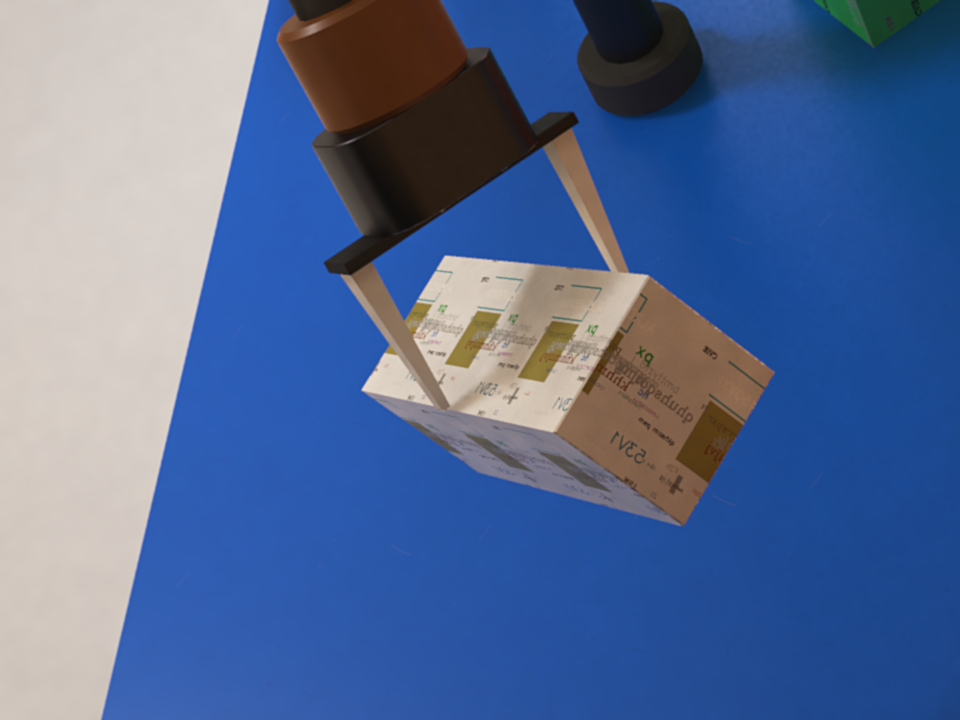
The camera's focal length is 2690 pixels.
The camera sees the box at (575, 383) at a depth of 3.6 ft.
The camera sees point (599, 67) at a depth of 5.6 ft.
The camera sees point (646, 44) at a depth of 5.6 ft.
